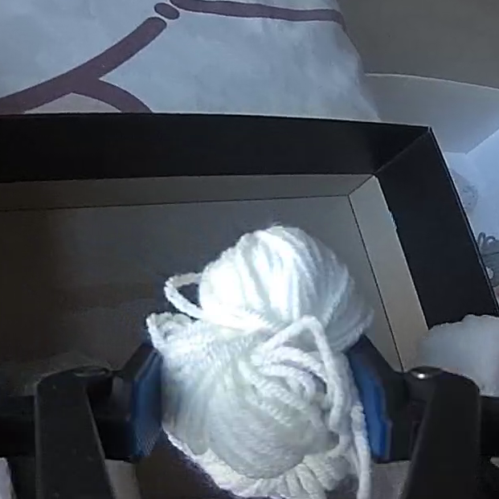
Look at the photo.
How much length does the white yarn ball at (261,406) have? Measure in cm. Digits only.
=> 6.2
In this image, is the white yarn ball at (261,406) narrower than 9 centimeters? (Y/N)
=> Y.
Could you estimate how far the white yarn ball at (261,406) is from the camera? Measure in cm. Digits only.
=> 12.0
